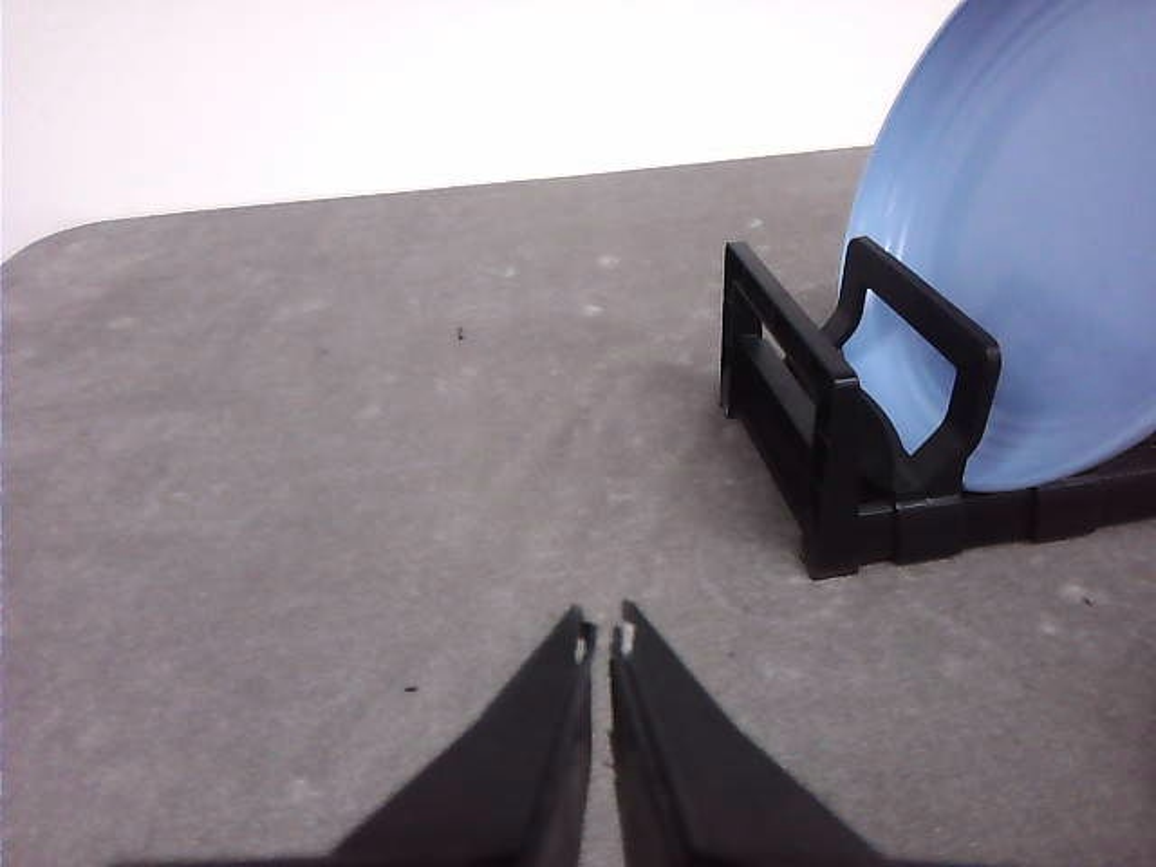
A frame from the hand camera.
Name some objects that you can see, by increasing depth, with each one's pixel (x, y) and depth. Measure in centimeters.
- black dish rack: [857, 497]; 27.2 cm
- blue plate: [1014, 168]; 32.2 cm

